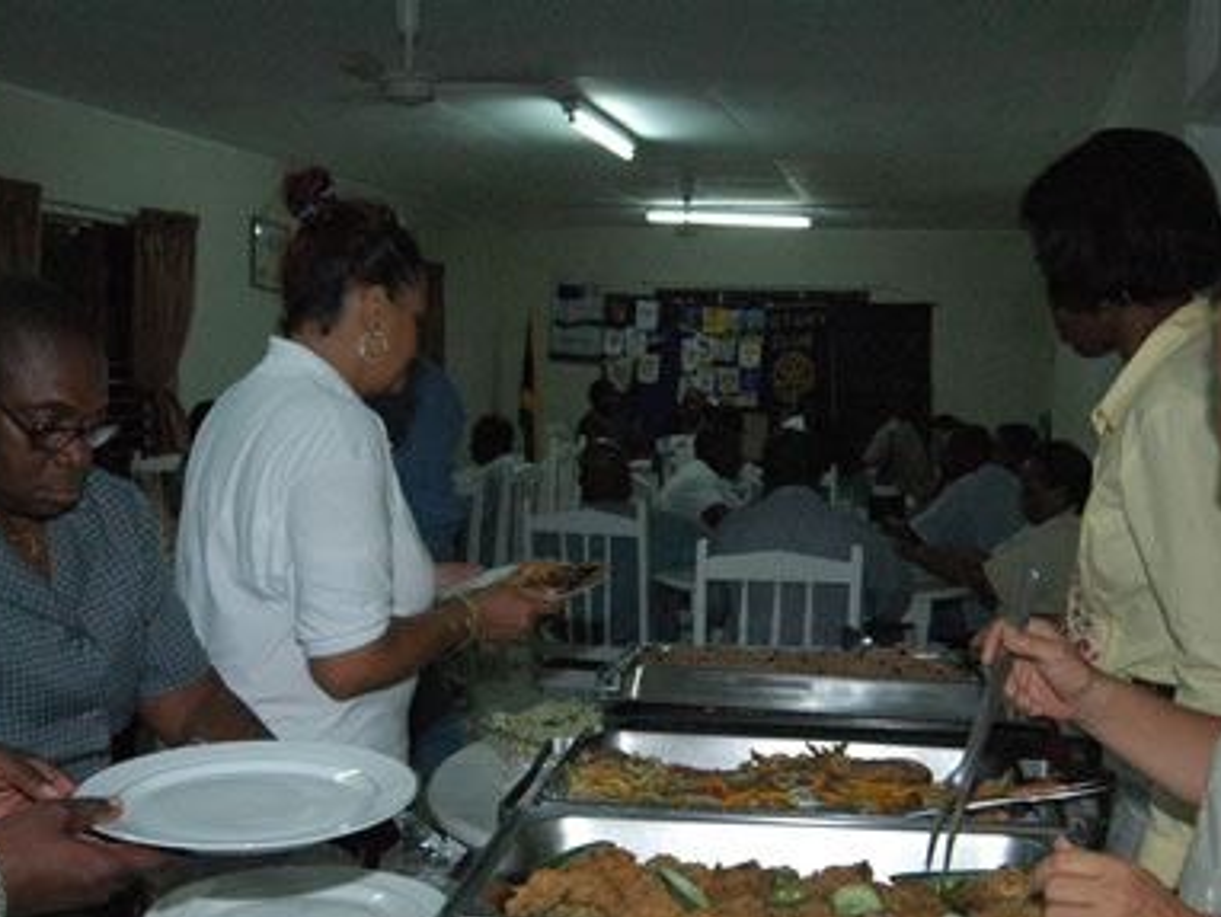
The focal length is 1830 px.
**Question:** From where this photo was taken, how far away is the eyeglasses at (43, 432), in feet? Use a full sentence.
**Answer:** The z-distance from the camera to the eyeglasses at (43, 432) is 5.4 feet.

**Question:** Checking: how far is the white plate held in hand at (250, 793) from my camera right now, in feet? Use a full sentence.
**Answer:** The image puts the white plate held in hand at (250, 793) at a depth of 4.9 feet.

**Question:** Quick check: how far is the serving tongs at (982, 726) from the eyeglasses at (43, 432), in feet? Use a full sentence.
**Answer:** The eyeglasses at (43, 432) lie at a distance from the serving tongs at (982, 726) of about 2.9 feet.

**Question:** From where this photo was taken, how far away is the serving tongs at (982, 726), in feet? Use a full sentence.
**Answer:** The estimated depth of the serving tongs at (982, 726) from the camera is 5.0 feet.

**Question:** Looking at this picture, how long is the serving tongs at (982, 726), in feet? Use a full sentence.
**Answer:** The maximum extent of the serving tongs at (982, 726) is roughly 0.9 feet.

